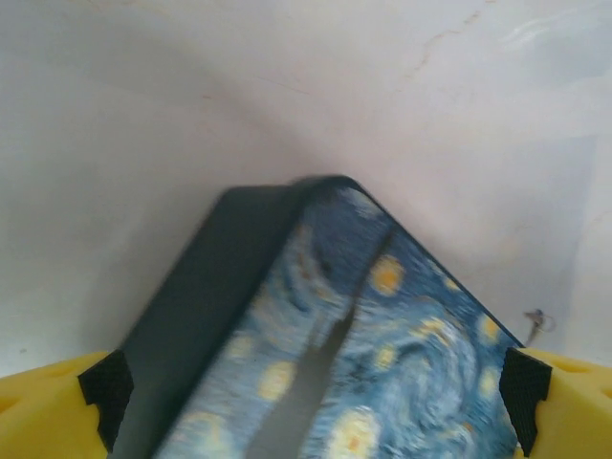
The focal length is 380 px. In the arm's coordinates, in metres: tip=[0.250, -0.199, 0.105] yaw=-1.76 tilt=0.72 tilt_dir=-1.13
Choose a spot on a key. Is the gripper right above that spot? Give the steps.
Key: at (537, 322)
Going straight down, the gripper lands at: (284, 349)
Gap right in the image ≈ 0.311 m
Gap up in the image ≈ -0.072 m (as if seen from straight overhead; perspective puts the point's pixel above the landing spot)
Image right, in the arm's axes = (cos(yaw), sin(yaw)) = (cos(-1.76), sin(-1.76)) = (-0.188, -0.982)
Image up, in the arm's axes = (-sin(yaw), cos(yaw)) = (0.982, -0.188)
Move = gap right × image right + gap up × image up = 0.311 × (-0.188, -0.982) + (-0.072) × (0.982, -0.188) = (-0.129, -0.292) m
Goal = tip + move = (0.250, -0.199) + (-0.129, -0.292) = (0.121, -0.491) m
Length of the move = √((-0.129)² + (-0.292)²) = 0.319 m
Lined up (within 0.02 m)? 0.319 ≥ 0.02, so no
